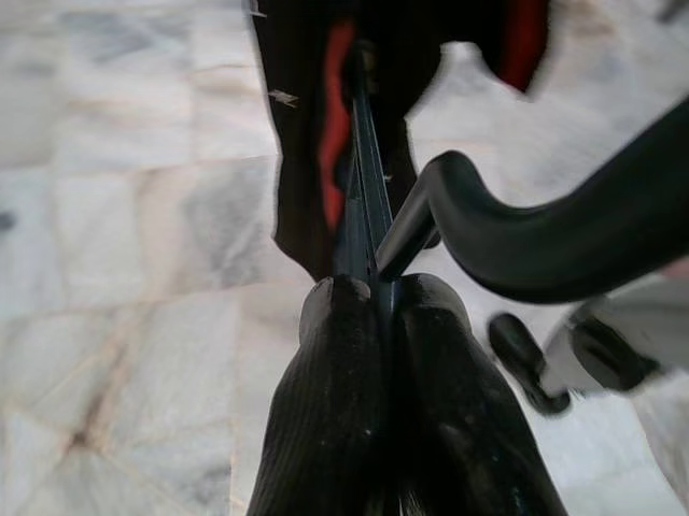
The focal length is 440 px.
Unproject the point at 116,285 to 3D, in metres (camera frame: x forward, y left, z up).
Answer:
(0.770, 0.413, -0.048)

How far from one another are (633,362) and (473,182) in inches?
15.69

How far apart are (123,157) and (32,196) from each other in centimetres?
18.1

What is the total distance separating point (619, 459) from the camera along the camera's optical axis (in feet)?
2.305

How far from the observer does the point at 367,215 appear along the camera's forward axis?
0.359 feet

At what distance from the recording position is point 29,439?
707 millimetres

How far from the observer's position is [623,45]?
0.916 meters

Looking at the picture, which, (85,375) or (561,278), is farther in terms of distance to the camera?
(85,375)

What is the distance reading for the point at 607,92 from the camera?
2.918ft

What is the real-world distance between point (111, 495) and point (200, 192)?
52.6 centimetres

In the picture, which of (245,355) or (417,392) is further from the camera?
(245,355)

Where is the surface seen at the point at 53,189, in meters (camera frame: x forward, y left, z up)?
(0.818, 0.561, 0.130)

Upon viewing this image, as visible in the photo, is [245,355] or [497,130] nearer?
[245,355]

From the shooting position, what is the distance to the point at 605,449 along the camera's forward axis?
2.313ft

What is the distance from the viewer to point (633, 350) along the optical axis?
0.373 metres

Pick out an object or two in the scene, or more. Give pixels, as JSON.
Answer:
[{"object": "thin dark hanger", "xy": [366, 183]}]

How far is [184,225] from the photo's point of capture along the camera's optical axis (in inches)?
31.48

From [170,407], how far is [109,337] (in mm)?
164
